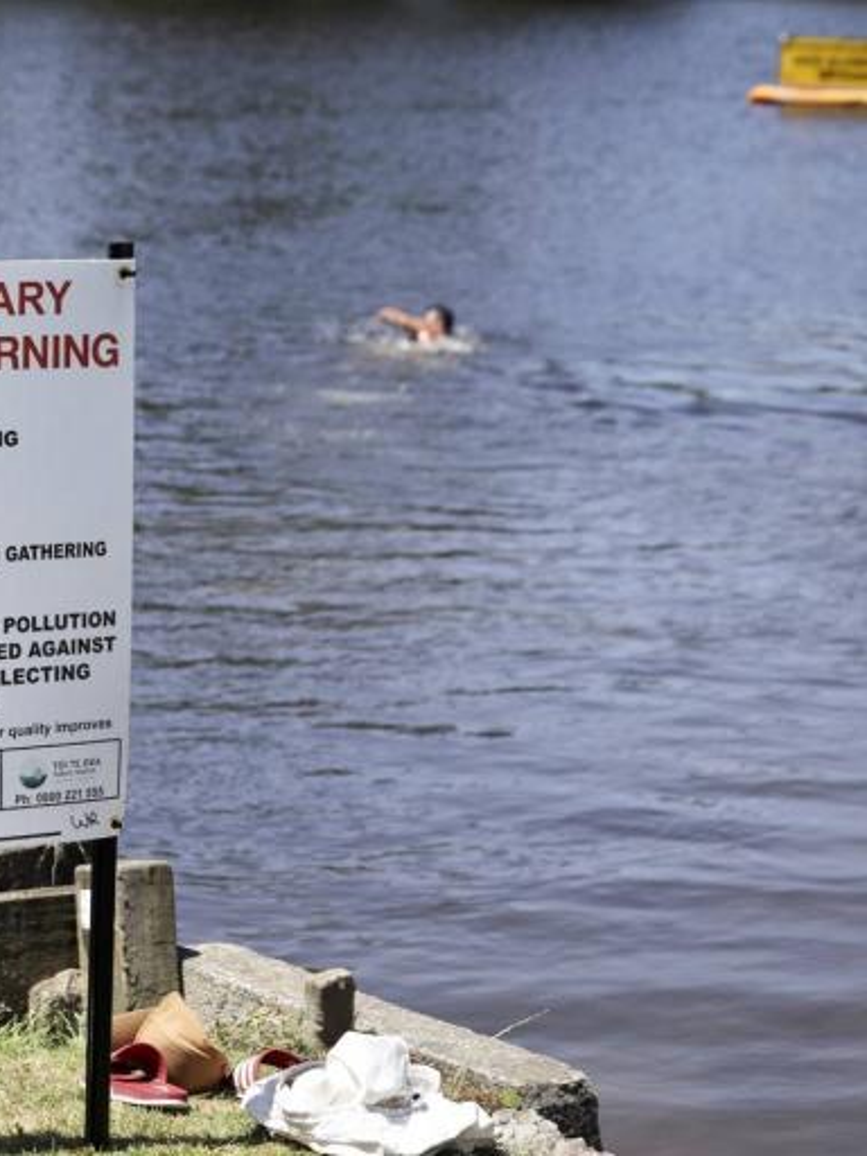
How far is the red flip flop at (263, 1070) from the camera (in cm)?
1190.8
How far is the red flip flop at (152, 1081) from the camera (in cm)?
1199.2
